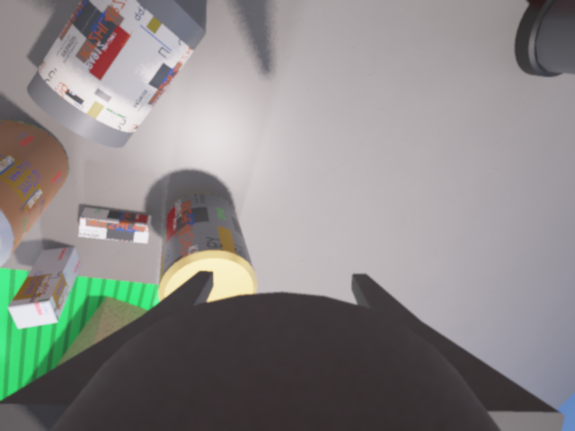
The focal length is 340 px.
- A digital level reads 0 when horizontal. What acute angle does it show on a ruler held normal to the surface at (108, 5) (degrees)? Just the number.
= 58
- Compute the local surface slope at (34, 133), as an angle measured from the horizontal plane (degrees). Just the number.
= 90
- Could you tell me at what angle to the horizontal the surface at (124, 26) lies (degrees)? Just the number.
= 8
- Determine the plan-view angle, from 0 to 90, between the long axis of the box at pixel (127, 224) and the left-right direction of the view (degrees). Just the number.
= 18
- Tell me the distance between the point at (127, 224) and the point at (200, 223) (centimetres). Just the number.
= 7.9
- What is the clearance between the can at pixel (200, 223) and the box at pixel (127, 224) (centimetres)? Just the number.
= 1.2
